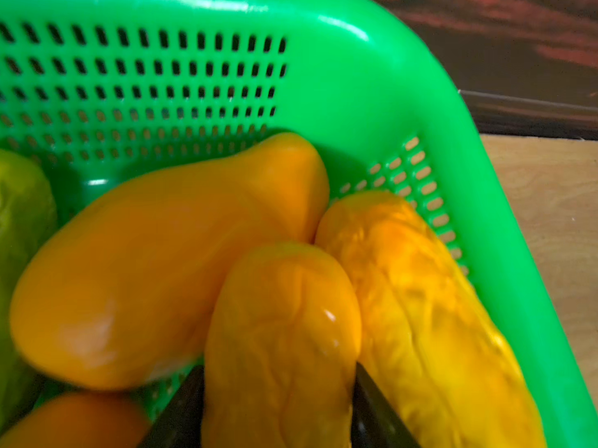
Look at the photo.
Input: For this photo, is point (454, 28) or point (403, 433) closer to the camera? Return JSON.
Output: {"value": "point (403, 433)"}
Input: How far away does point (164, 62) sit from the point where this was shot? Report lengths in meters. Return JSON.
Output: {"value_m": 0.096}
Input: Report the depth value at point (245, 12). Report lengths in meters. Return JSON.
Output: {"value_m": 0.089}
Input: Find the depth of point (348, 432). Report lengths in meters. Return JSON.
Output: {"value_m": 0.076}
